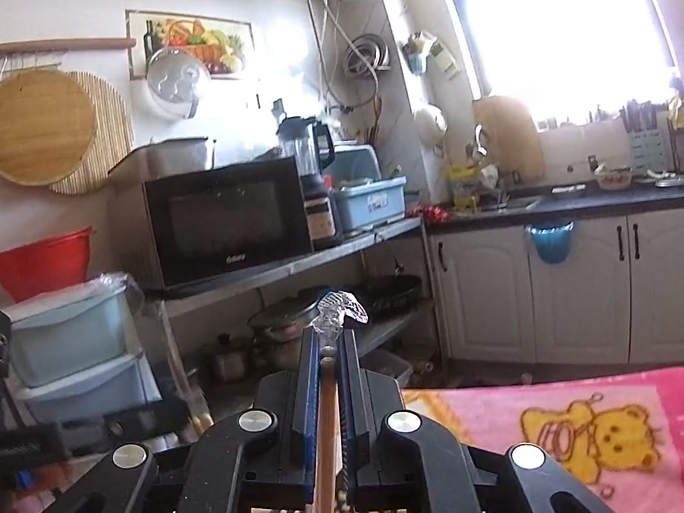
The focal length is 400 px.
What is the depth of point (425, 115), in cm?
189.7
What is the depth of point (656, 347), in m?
1.094
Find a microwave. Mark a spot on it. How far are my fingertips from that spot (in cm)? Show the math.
Where the fingertips would meet: pixel (330, 354), depth: about 12.9 cm
Microwave: pixel (186, 227), depth: about 89.6 cm
Ahead = object depth - fingertip depth = 89.6 - 12.9 = 76.7 cm
Right of the fingertips: about -32.6 cm
Down from the fingertips: about -7.2 cm
Total distance = sqrt(ahead^2 + right^2 + down^2) = sqrt(76.7^2 + (-32.6)^2 + (-7.2)^2) = 83.7 cm
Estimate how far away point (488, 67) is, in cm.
194.1
